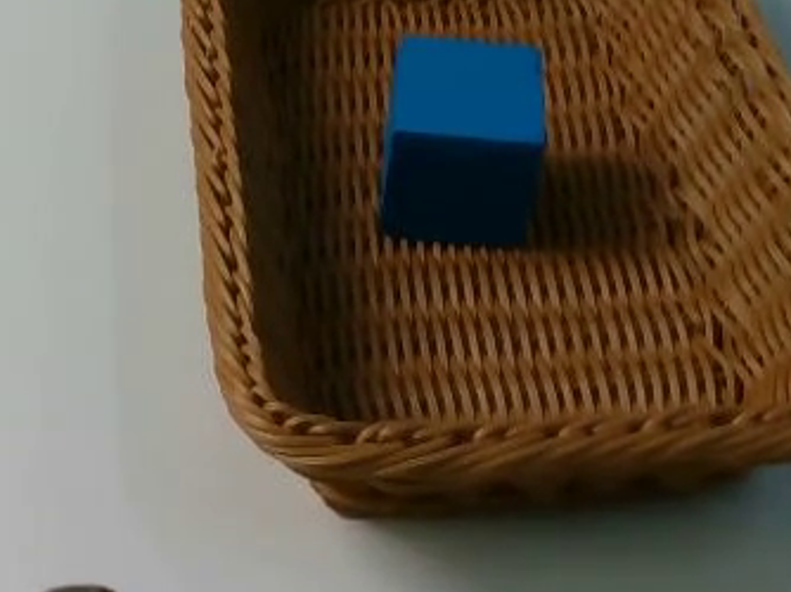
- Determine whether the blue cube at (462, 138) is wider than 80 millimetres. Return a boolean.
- false
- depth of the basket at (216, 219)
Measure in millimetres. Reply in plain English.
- The distance from the camera to the basket at (216, 219) is 454 millimetres.
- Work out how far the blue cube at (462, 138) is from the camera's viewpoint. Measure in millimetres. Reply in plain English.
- The blue cube at (462, 138) has a depth from the camera of 477 millimetres.
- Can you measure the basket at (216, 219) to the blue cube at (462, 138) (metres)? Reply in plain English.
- In the real scene, the basket at (216, 219) and the blue cube at (462, 138) are separated by 0.089 metres, point to point.
